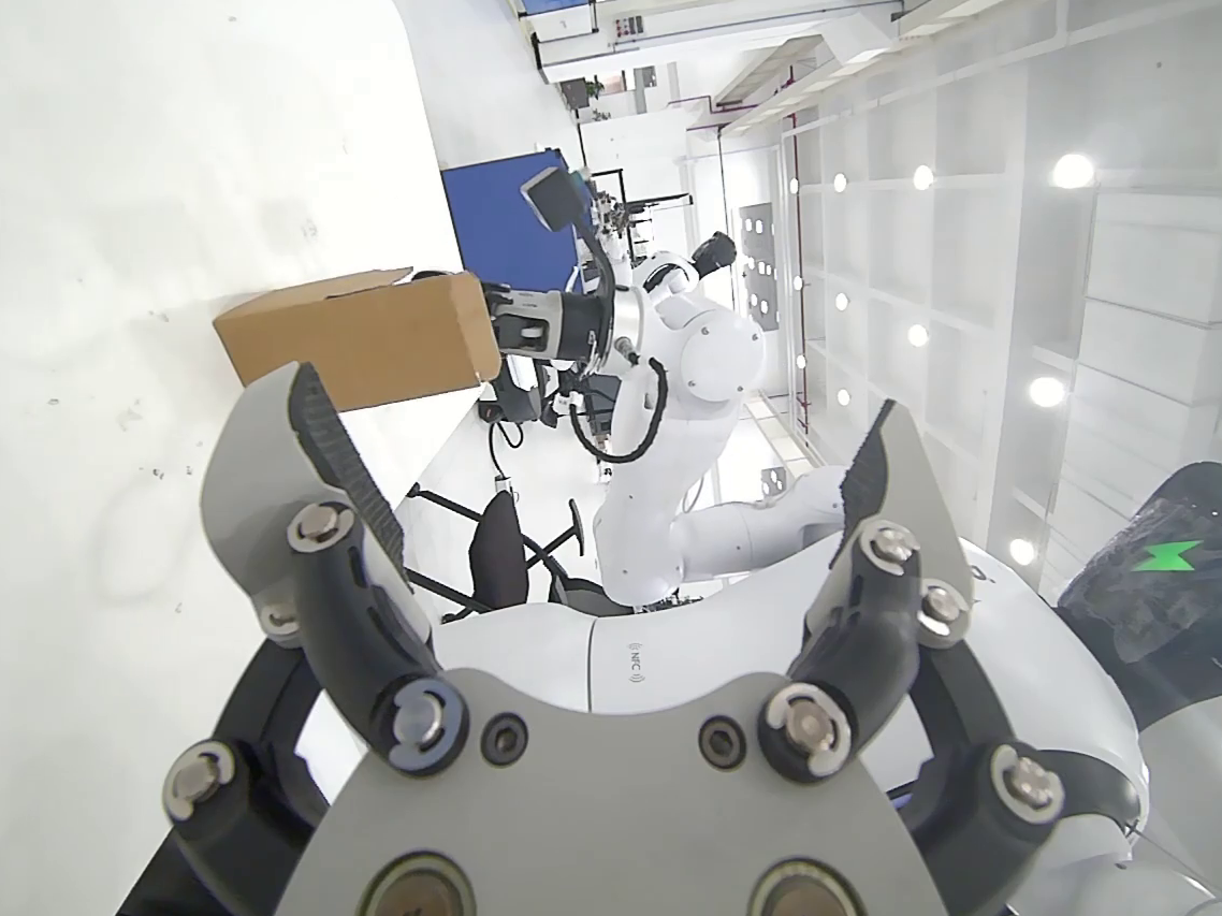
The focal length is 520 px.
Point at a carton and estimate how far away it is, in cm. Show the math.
Location: (358, 337)
Endpoints: (232, 365), (488, 316)
Size in pixels = √((488 − 232)² + (365 − 316)²) = 261 px
Actual size ≈ 17.6 cm
Distance from the camera = focal length × actual size ÷ size in pixels = 520 × 17.6 ÷ 261 = 35.1 cm
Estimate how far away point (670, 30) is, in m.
5.689
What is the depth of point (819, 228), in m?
7.423
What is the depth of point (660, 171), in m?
6.735
